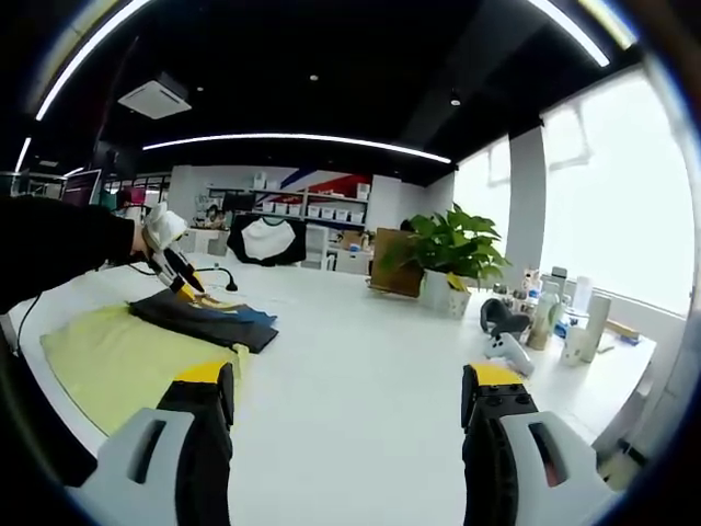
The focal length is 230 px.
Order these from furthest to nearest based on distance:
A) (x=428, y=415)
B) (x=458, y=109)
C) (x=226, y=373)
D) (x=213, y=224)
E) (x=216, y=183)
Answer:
(x=216, y=183) → (x=213, y=224) → (x=458, y=109) → (x=428, y=415) → (x=226, y=373)

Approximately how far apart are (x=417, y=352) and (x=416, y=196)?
549.2cm

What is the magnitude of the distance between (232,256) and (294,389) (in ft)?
3.646

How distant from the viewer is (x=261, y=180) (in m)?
5.124

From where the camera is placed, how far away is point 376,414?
229mm

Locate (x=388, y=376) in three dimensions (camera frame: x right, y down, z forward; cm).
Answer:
(6.2, 17.5, 31.9)

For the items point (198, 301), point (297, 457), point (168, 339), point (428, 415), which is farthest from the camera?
point (198, 301)

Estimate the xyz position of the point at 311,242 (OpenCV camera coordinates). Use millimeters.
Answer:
(-398, -215, 2506)

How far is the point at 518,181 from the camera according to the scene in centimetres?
206.5

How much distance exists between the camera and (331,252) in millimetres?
3020

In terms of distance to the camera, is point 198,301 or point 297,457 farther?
point 198,301

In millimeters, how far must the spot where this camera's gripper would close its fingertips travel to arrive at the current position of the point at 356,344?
310

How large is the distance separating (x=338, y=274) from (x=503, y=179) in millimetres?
2739

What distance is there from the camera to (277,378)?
0.902 ft

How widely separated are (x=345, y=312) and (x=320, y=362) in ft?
0.860

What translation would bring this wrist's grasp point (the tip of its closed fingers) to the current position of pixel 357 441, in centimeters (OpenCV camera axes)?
(-0.1, 12.7, 5.6)

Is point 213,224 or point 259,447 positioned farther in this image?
point 213,224

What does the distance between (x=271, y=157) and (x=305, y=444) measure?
5.949 m

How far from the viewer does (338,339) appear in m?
0.433

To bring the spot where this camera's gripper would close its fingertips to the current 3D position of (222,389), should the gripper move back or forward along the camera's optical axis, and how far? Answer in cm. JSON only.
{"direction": "back", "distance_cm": 4.8}

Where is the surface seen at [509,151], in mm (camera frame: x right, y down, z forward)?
(2082, -1422, 2174)

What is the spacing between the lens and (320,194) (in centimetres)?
519.5

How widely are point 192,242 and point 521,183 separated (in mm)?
4566

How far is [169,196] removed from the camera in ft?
16.154

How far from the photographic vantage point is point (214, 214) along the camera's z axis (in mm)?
4232

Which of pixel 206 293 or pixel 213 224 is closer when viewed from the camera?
pixel 206 293

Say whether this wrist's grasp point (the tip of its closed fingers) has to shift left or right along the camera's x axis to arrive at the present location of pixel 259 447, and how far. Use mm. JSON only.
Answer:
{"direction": "left", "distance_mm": 94}
